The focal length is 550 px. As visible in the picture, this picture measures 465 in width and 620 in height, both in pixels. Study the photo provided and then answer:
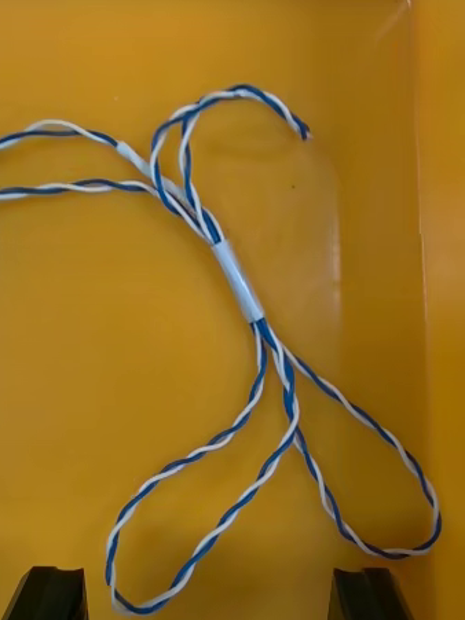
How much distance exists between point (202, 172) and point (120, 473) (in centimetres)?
7.4

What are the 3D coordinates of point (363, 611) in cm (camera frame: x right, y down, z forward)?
(2.2, 5.0, 8.9)

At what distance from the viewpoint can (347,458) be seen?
134 mm

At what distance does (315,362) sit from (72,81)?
3.49 inches

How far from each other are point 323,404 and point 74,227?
73 millimetres

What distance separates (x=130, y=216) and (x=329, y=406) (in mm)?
67

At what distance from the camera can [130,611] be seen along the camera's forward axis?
125mm

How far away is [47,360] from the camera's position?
0.408 ft

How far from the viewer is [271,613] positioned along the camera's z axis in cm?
13.0

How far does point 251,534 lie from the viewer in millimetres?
130

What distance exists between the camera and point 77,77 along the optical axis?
0.417 ft

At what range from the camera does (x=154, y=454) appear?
12.7 cm

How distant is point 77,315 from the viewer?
0.126 metres

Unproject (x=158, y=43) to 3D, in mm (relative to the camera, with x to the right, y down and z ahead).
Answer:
(-18, -64, 130)

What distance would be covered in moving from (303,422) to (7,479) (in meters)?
0.071

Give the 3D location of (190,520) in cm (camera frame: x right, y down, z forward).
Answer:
(-1.0, 5.0, 12.8)

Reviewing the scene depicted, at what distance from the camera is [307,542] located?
0.132 metres

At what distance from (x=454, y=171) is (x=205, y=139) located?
0.191 feet
